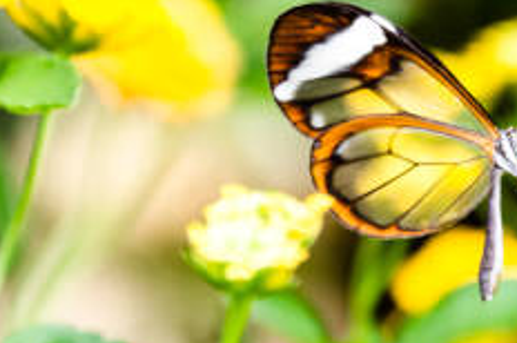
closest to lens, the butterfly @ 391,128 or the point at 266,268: point at 266,268
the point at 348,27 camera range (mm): 288
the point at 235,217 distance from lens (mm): 265
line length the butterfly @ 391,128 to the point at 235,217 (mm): 38
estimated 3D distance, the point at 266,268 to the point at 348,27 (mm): 46
